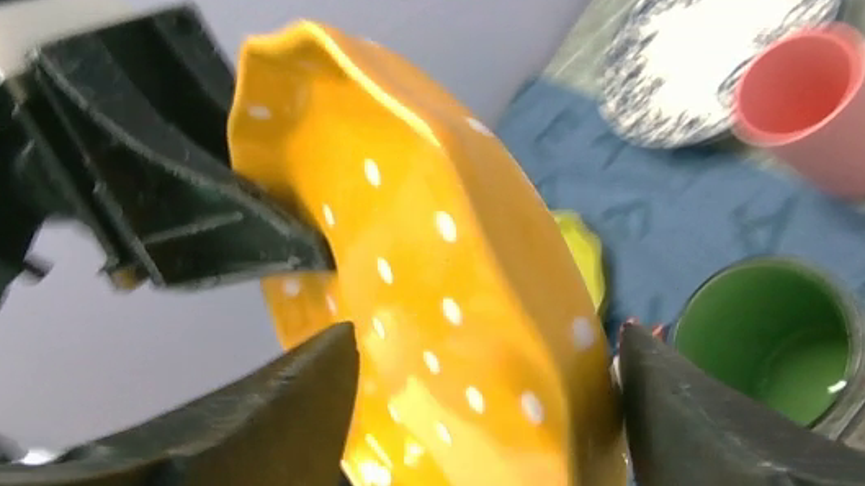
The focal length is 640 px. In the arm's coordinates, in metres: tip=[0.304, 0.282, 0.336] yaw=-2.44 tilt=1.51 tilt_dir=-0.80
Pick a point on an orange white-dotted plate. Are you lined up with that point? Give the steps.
Orange white-dotted plate: at (483, 459)
Where the gripper would land if lowered straight down: (530, 360)
Gap right in the picture ≈ -0.047 m
Gap up in the picture ≈ -0.007 m
Picture right, in the arm's axes = (cos(yaw), sin(yaw)) = (cos(-2.44), sin(-2.44)) = (-0.764, -0.645)
Picture up, in the arm's axes = (-sin(yaw), cos(yaw)) = (0.645, -0.764)
Move = gap right * picture right + gap up * picture up = -0.047 * (-0.764, -0.645) + (-0.007) * (0.645, -0.764) = (0.031, 0.036) m
New position = tip + move = (0.304, 0.282) + (0.031, 0.036) = (0.335, 0.318) m
Distance to move = sqrt(0.031^2 + 0.036^2) = 0.048 m
Lined up (within 0.02 m)? 0.048 >= 0.02, so no
